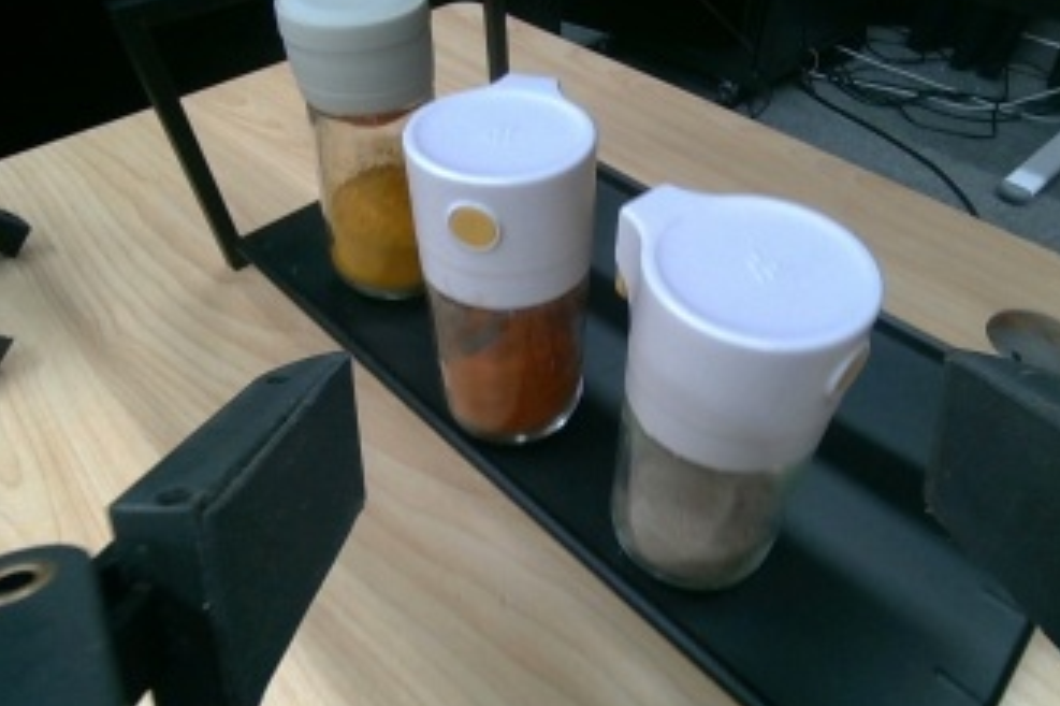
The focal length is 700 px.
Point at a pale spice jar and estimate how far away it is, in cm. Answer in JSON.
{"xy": [729, 385], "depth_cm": 16.4}
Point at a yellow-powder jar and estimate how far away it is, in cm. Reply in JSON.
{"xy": [356, 127], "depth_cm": 28.0}
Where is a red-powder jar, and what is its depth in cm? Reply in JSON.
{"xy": [507, 253], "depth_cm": 21.1}
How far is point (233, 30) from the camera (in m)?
0.77
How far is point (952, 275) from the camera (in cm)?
39.5
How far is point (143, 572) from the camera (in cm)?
6.0
